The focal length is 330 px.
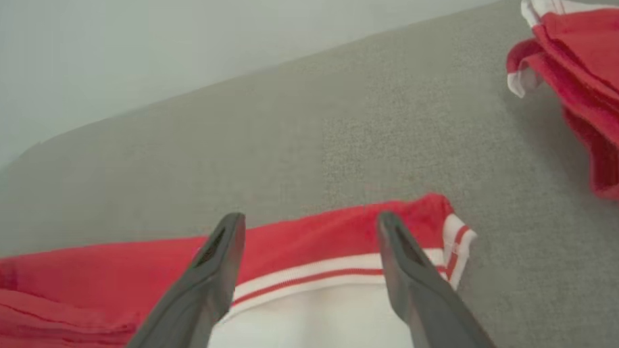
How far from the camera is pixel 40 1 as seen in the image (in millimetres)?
567

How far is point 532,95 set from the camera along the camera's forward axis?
0.729 ft

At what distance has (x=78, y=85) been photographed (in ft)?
2.234

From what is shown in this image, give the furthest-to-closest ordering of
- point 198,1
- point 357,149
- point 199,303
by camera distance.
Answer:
point 198,1, point 357,149, point 199,303

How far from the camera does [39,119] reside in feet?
2.485

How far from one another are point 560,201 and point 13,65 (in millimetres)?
900

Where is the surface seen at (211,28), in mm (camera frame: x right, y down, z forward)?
(-162, -245, 571)

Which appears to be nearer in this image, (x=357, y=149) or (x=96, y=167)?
(x=357, y=149)

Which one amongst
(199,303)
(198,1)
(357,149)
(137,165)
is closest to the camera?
(199,303)

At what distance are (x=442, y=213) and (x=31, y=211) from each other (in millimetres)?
425

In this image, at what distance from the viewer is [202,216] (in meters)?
0.256

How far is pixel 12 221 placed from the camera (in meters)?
0.373

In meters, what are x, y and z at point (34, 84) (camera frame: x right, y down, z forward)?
(-0.563, -0.183, 0.691)

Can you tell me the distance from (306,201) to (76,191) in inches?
10.97

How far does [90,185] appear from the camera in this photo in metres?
0.354

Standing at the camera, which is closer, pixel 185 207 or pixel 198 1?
pixel 185 207

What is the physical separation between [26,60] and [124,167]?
51.2 centimetres

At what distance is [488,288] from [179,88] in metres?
0.645

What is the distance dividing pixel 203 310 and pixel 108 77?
721 millimetres

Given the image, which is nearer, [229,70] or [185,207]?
[185,207]

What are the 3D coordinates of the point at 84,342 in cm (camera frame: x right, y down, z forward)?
(-14.2, 10.7, 20.7)

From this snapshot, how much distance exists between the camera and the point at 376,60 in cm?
34.0

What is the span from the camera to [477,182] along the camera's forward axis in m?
0.192
